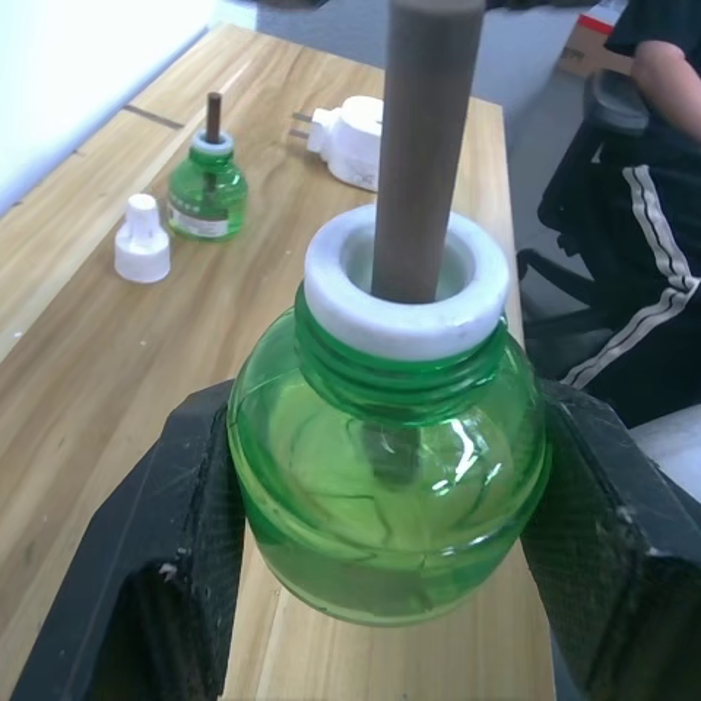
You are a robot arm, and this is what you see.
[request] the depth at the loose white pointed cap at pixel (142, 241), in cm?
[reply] 25.9 cm
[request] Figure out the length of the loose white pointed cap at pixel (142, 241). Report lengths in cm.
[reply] 4.0 cm
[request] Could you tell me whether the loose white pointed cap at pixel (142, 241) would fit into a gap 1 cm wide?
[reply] no
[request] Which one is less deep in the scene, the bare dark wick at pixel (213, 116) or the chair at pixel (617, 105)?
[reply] the bare dark wick
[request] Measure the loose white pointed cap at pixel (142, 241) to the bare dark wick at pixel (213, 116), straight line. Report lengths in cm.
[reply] 7.0 cm
